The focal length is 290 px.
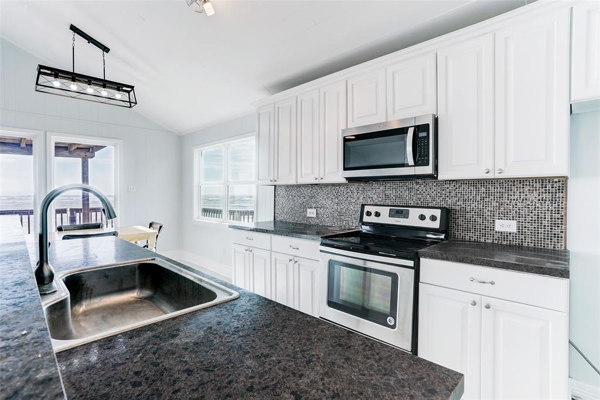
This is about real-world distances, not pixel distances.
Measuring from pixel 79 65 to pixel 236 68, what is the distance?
2555 mm

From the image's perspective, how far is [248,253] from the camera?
308cm

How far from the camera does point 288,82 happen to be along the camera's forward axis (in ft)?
10.8

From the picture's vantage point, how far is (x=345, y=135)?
8.36 ft

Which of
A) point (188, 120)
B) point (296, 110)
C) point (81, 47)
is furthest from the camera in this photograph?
point (188, 120)

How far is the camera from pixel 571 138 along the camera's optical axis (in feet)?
6.02

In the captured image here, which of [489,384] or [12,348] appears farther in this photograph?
[489,384]

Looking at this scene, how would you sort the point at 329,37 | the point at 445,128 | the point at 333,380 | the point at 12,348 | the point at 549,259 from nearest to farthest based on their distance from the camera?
the point at 12,348, the point at 333,380, the point at 549,259, the point at 445,128, the point at 329,37

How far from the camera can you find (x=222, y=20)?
2645 mm

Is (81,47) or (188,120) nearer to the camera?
(81,47)

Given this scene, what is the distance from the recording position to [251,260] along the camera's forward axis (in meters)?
3.04

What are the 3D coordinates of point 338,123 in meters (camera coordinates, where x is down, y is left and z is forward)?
(-0.70, -0.35, 2.67)

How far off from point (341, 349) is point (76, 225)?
4197 mm

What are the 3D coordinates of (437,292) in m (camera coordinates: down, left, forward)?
(0.55, -0.81, 1.74)

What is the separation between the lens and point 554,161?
5.43ft

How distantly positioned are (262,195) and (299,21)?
2.12m

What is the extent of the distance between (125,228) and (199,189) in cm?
163

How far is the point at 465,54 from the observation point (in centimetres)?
195

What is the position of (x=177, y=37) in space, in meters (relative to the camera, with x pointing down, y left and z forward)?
(-1.68, 1.27, 3.04)

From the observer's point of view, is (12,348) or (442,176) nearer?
(12,348)

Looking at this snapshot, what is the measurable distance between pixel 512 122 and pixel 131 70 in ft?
14.2

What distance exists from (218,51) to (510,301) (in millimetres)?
3226

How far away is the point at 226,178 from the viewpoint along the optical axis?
4.67 meters
